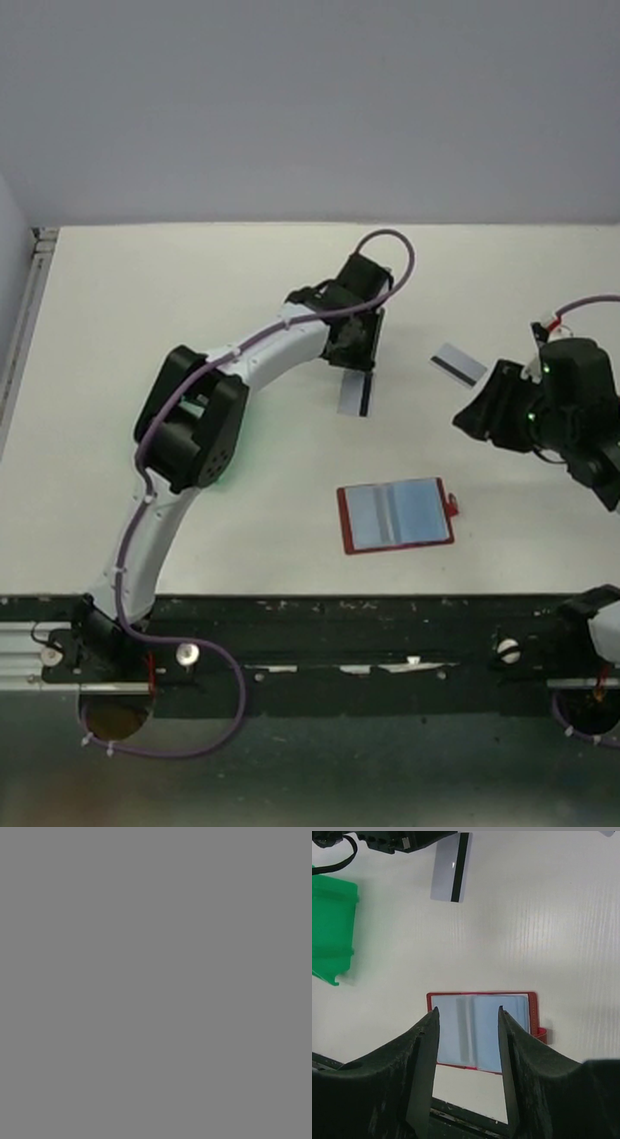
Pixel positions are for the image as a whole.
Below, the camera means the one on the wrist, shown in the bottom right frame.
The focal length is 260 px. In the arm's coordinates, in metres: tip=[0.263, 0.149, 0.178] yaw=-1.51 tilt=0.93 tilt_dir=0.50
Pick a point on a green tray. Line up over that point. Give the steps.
Green tray: pixel (312, 921)
Where the gripper would land: (544, 991)
Error right in the image ≈ -0.316 m
Error up in the image ≈ 0.096 m
Image right, in the arm's axes = (cos(yaw), sin(yaw)) = (cos(-1.51), sin(-1.51)) = (0.061, -0.998)
Image up, in the arm's axes = (-sin(yaw), cos(yaw)) = (0.998, 0.061)
Move = error right × image right + error up × image up = -0.316 × (0.061, -0.998) + 0.096 × (0.998, 0.061) = (0.077, 0.321) m
Target = tip + move = (0.263, 0.149) + (0.077, 0.321) = (0.340, 0.470) m
Length of the move = √(0.077² + 0.321²) = 0.330 m
Lined up to begin with (within 0.02 m)? 0.330 ≥ 0.02, so no
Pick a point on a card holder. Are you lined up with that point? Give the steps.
Card holder: pixel (480, 1030)
Where the gripper would land: (544, 991)
Error right in the image ≈ -0.079 m
Error up in the image ≈ -0.052 m
Image right, in the arm's axes = (cos(yaw), sin(yaw)) = (cos(-1.51), sin(-1.51)) = (0.061, -0.998)
Image up, in the arm's axes = (-sin(yaw), cos(yaw)) = (0.998, 0.061)
Move = error right × image right + error up × image up = -0.079 × (0.061, -0.998) + (-0.052) × (0.998, 0.061) = (-0.057, 0.076) m
Target = tip + move = (0.263, 0.149) + (-0.057, 0.076) = (0.206, 0.225) m
Length of the move = √((-0.057)² + 0.076²) = 0.095 m
Lined up (within 0.02 m)? 0.095 ≥ 0.02, so no
